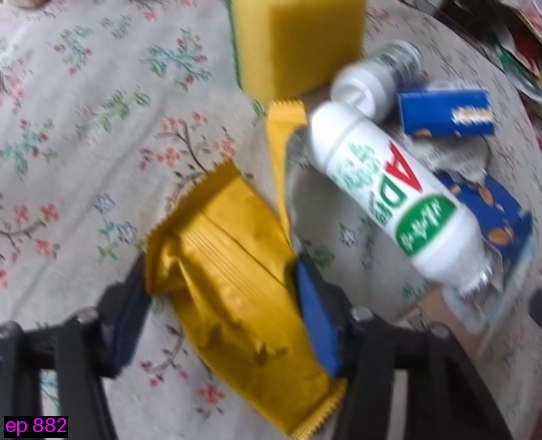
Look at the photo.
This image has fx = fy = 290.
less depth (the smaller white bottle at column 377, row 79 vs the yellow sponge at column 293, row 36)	yellow sponge
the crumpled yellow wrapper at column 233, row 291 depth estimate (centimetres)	10.9
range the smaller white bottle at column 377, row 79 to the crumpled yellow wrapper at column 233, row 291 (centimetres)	13.0
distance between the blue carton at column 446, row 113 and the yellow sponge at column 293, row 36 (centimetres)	8.9
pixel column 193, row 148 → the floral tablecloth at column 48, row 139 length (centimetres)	8.4
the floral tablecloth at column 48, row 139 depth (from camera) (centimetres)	11.5
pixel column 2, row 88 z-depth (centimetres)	11.3
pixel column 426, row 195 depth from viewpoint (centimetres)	10.6
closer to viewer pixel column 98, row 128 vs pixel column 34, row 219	pixel column 34, row 219
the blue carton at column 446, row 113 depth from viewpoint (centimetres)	12.3
